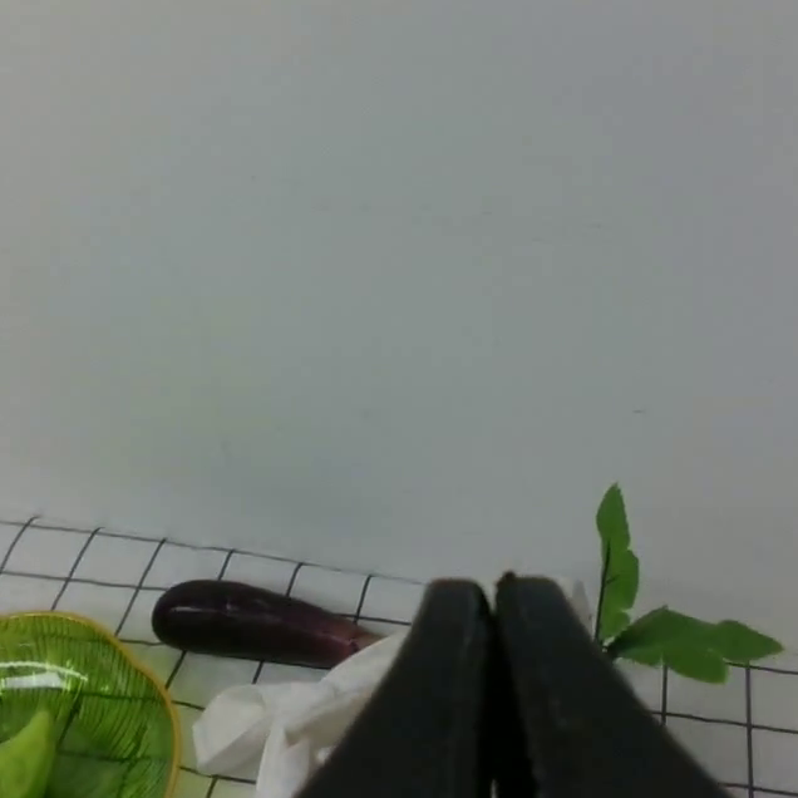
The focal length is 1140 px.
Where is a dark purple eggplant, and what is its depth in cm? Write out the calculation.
Pixel: (216, 617)
Endpoints: (261, 660), (270, 591)
Span in the image = √((270 − 261)² + (660 − 591)²) = 70 px
Physical span ≈ 4.0 cm
Depth = focal length × physical span ÷ span in the image = 1140 × 4.0 ÷ 70 = 65.1 cm
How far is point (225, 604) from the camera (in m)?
0.669
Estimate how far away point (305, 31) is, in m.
0.510
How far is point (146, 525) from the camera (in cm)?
76.1
